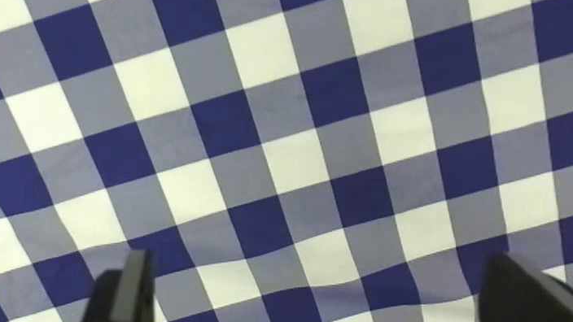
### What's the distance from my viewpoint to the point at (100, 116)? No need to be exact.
41 cm

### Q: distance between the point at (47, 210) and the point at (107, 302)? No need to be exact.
34 cm

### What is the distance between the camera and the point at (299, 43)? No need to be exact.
42 cm

